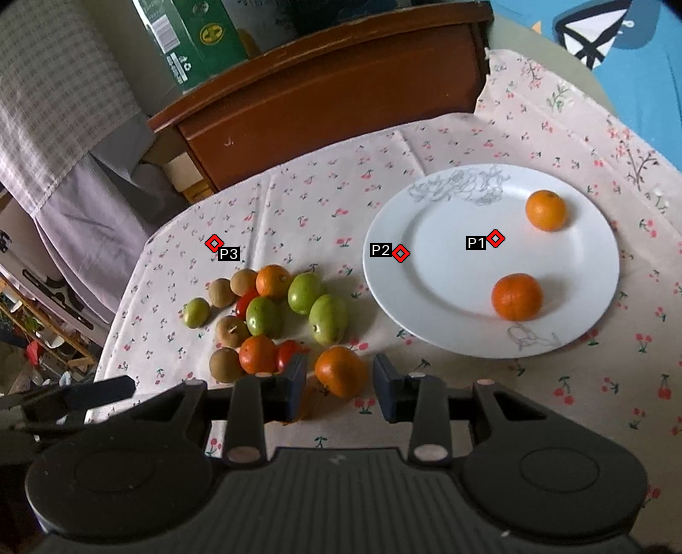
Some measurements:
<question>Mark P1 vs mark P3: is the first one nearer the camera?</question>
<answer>Yes</answer>
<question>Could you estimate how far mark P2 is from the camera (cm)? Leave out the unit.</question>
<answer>25</answer>
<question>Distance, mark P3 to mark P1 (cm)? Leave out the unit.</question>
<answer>32</answer>
